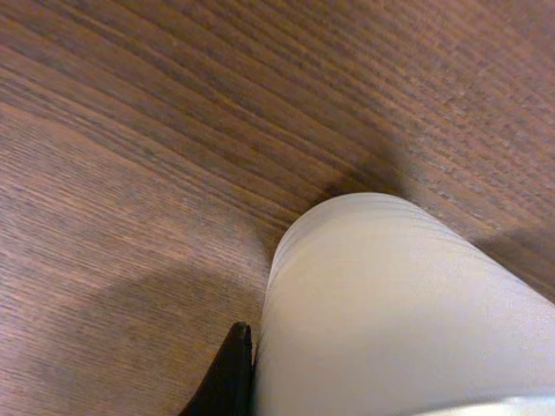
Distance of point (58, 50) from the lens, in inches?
4.1 in

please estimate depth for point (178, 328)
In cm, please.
14.0 cm

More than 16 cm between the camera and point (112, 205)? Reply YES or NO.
NO

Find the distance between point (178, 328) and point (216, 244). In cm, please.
3.8 cm

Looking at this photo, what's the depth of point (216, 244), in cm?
13.1 cm

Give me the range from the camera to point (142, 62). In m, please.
0.108 m

